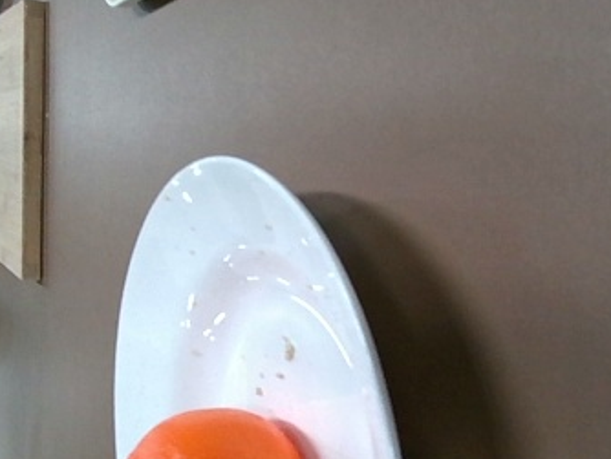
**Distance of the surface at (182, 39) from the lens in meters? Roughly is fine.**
Its depth is about 0.38 meters.

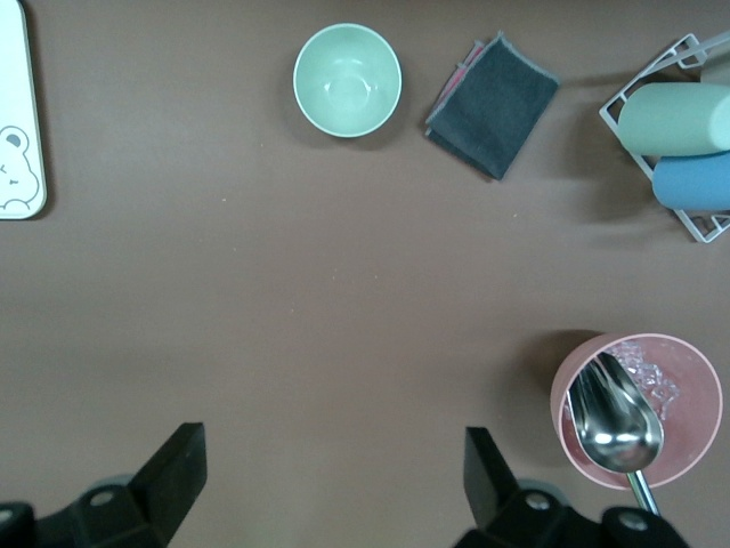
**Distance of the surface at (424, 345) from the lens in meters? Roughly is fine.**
Its depth is about 0.60 meters.

